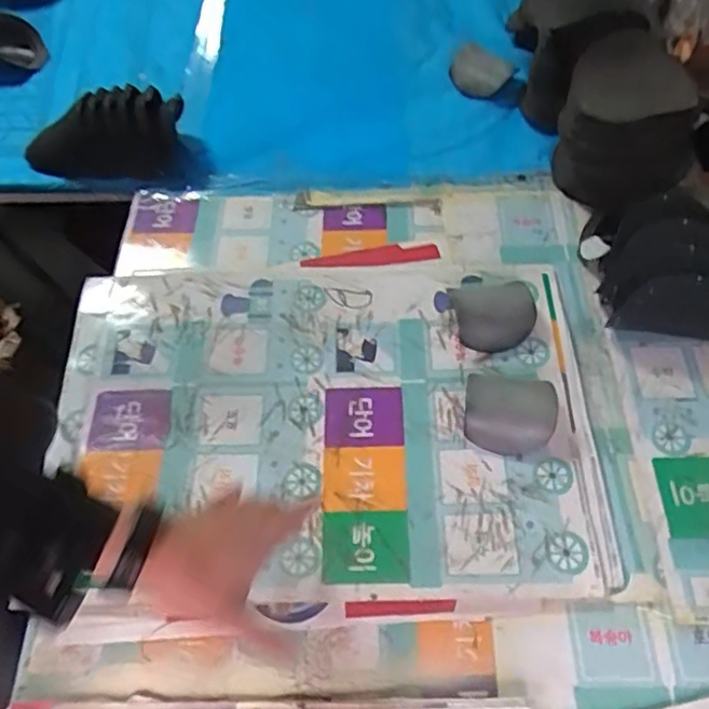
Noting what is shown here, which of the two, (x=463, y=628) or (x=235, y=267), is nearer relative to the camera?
(x=463, y=628)

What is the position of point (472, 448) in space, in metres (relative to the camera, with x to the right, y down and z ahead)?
(0.125, 0.100, 0.695)

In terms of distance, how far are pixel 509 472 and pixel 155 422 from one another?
0.393 metres

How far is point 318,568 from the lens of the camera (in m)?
0.638

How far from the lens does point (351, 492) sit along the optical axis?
0.680 metres

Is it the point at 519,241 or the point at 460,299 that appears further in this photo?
the point at 519,241

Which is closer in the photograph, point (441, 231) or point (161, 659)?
point (161, 659)

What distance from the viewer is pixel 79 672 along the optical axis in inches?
23.89

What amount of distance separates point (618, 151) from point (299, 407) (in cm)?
49.4

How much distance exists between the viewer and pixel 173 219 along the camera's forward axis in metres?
0.922

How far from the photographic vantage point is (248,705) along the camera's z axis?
0.581 m

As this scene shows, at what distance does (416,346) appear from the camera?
30.45 inches

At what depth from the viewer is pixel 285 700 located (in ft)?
1.907

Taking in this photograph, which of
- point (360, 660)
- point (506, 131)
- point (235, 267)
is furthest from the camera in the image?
point (506, 131)

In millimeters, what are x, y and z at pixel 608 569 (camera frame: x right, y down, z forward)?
(244, 207, 629)

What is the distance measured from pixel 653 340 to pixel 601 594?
317 mm

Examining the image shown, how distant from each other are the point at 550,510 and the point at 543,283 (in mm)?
299

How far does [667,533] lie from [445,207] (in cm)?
48.2

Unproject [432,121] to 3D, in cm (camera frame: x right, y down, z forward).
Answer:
(12.8, -38.3, 107.2)

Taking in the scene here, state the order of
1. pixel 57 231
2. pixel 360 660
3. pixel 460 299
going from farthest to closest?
pixel 57 231, pixel 460 299, pixel 360 660

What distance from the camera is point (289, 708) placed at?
57.5 cm

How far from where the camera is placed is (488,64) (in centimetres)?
101.2

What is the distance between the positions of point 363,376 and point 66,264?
1139 millimetres
